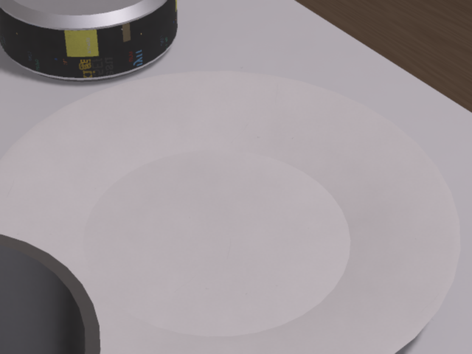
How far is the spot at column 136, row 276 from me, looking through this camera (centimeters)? 35.3 cm.
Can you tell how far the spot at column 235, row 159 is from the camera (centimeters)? 40.3 cm.
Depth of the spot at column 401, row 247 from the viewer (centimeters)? 35.5 cm.
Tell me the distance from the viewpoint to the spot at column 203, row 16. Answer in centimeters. 49.4 cm.
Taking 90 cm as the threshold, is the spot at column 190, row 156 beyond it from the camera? No.
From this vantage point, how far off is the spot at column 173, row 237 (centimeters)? 36.8 cm.
